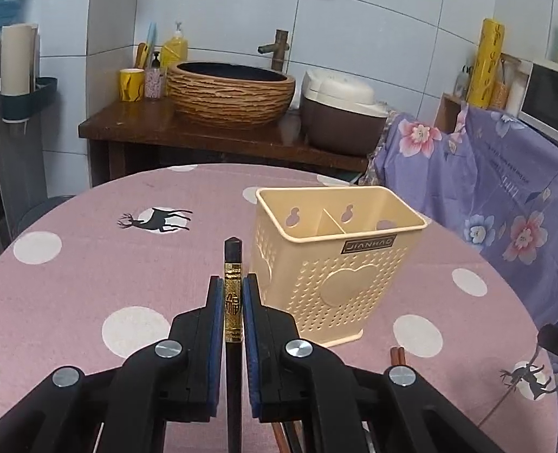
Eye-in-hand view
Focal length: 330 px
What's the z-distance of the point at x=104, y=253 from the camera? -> It's about 37.6 cm away.
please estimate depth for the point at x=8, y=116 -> 54.1 cm, roughly.
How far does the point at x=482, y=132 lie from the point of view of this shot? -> I'd say 99.6 cm.
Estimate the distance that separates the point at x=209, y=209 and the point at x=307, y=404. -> It's about 46.3 cm.
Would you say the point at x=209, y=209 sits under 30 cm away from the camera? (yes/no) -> no
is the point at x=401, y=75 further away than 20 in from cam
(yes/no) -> yes
